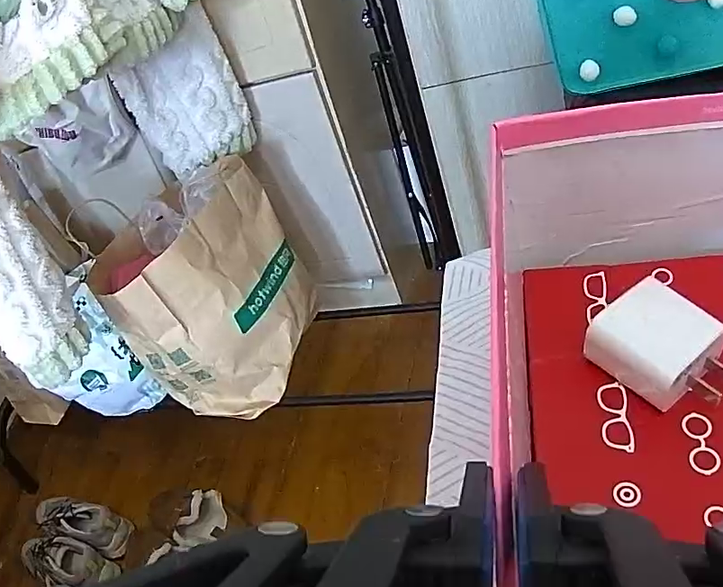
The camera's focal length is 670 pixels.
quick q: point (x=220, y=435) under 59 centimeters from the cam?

No.

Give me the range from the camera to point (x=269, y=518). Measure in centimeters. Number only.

112.3

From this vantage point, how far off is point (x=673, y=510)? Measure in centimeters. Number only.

20.1

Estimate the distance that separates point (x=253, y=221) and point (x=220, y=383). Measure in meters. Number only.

0.269

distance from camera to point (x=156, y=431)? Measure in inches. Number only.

54.1

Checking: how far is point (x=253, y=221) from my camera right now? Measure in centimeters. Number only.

111.2

